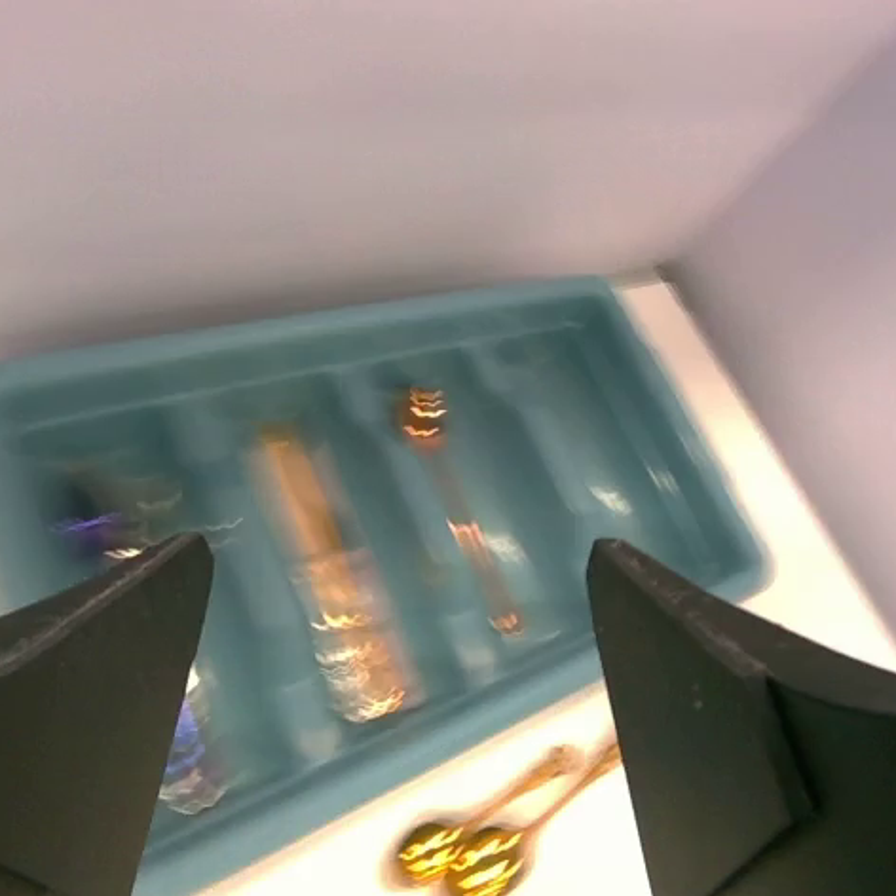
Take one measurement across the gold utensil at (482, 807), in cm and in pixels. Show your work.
Real span ≈ 14.6 cm
Edges: (397, 877), (558, 746)
Apparent span = sqrt((558 - 397)^2 + (877 - 746)^2) = 208 px
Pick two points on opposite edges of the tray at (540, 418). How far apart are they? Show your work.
Real span ≈ 29.5 cm
Edges: (246, 325), (458, 750)
Apparent span = sqrt((458 - 246)^2 + (750 - 325)^2) = 475 px
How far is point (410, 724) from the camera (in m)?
0.419
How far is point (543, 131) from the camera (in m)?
0.527
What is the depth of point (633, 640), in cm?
12.0
